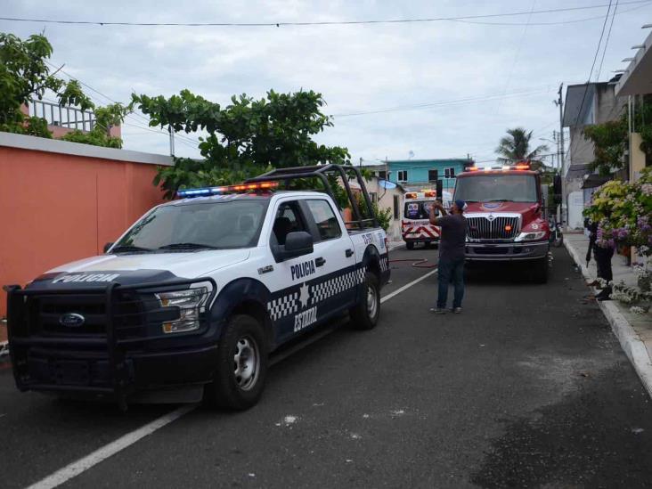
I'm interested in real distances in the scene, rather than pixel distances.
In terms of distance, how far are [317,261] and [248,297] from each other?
163 cm

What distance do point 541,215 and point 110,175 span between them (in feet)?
29.5

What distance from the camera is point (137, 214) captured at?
1180cm

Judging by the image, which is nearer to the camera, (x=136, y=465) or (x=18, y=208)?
(x=136, y=465)

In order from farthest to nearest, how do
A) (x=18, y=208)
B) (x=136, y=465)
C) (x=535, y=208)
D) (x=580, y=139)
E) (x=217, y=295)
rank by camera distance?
(x=580, y=139)
(x=535, y=208)
(x=18, y=208)
(x=217, y=295)
(x=136, y=465)

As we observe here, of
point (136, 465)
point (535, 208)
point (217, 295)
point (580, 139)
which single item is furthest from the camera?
point (580, 139)

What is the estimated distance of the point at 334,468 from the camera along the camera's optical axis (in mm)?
3943

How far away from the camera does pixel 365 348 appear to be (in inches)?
287

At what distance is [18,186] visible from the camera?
9.20 metres

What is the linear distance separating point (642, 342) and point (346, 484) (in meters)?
4.47

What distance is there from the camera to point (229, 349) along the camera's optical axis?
480 centimetres

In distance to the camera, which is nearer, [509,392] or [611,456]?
[611,456]

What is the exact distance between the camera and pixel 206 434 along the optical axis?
15.0ft

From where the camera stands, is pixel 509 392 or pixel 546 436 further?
pixel 509 392

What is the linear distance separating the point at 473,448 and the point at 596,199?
5.22m

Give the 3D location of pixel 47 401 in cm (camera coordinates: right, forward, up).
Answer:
(-250, 551, -141)

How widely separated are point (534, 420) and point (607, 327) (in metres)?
4.17

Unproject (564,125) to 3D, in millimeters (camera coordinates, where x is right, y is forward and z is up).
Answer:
(15348, 39531, 7689)

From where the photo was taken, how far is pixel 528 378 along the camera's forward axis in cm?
589

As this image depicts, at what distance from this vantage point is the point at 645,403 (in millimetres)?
5109

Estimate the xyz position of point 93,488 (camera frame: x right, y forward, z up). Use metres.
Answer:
(-1.40, 3.71, -1.48)

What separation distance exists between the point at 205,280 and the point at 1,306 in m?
5.89

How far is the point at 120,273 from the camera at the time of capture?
4.75 m
